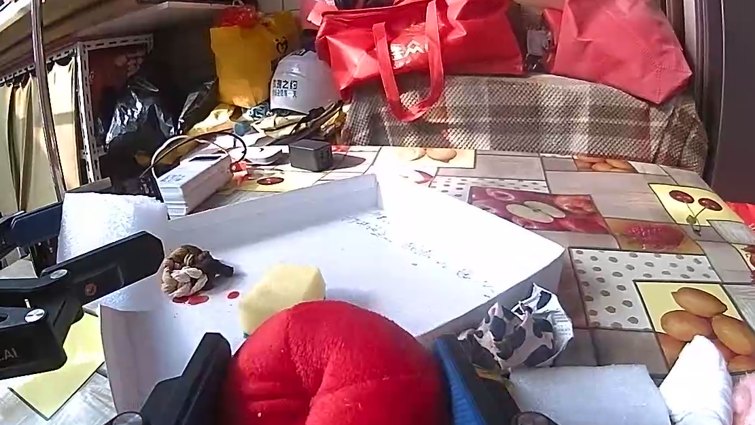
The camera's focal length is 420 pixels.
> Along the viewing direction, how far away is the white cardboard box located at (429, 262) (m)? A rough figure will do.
0.35 m
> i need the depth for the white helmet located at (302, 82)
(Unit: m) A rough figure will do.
0.95 m
